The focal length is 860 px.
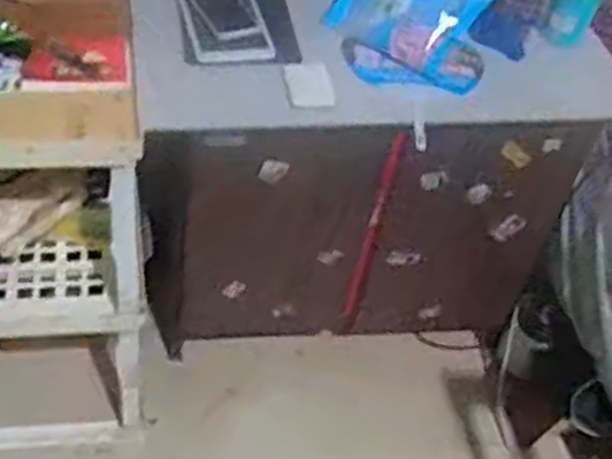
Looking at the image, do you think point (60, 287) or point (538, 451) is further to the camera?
point (538, 451)

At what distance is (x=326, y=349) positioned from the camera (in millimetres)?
1805

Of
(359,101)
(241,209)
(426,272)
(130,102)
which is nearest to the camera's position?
(130,102)

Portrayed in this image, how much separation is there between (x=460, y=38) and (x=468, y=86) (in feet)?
0.447

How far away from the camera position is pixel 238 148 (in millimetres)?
1376

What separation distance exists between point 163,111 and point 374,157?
35.5 centimetres

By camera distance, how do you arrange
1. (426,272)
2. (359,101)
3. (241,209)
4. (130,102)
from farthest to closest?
(426,272), (241,209), (359,101), (130,102)

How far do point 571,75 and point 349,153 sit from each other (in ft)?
1.429

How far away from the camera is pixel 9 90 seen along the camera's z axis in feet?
3.900

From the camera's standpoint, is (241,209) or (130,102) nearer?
(130,102)

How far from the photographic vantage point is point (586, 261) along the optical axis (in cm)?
159.1

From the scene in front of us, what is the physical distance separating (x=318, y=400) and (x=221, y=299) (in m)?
0.314

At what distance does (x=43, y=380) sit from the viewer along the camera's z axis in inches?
83.06

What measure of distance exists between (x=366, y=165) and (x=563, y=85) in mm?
390

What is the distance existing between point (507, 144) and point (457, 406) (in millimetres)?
592

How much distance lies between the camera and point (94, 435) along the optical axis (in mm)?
1596

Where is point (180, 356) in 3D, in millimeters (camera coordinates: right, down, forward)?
(-251, 252, 1694)

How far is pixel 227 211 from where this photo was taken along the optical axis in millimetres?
1459

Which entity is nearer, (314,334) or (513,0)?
(513,0)

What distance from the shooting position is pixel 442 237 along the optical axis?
164.7 centimetres

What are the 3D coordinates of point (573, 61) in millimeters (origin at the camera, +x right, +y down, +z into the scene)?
(461, -289, 1541)

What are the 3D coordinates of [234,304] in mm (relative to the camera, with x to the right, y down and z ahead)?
(-138, 143, 1633)

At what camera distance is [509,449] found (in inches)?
68.40
